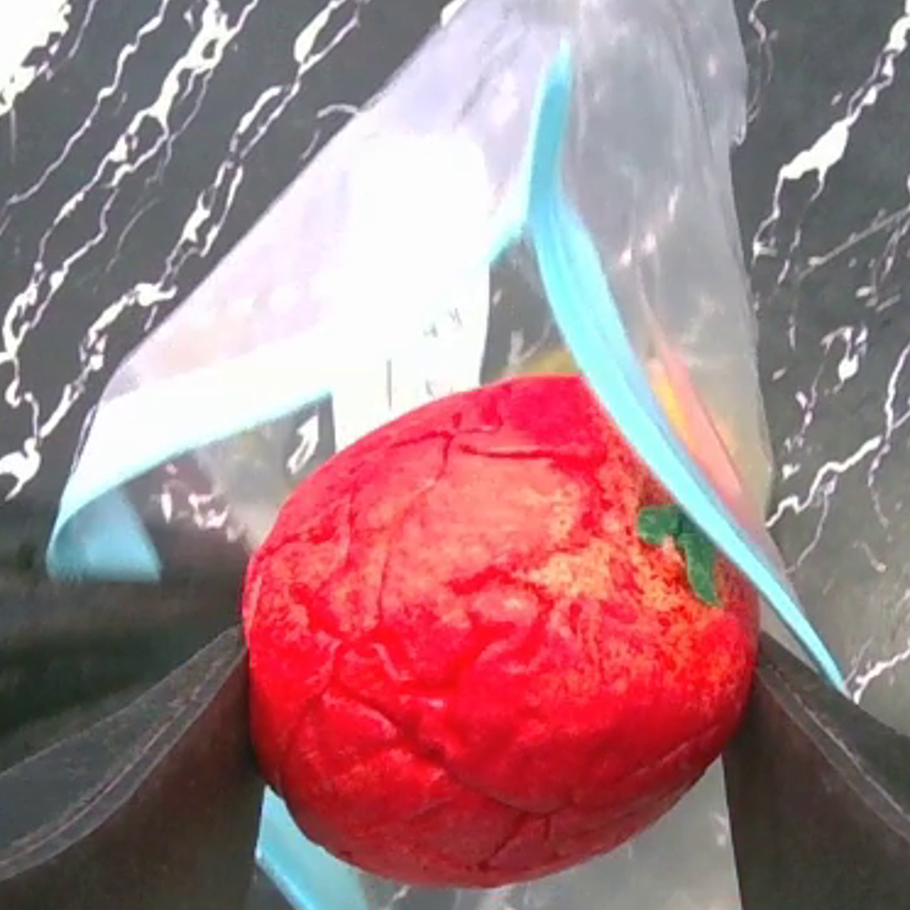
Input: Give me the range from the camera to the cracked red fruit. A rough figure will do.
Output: 4 in
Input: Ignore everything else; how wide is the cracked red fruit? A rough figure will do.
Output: 2 in
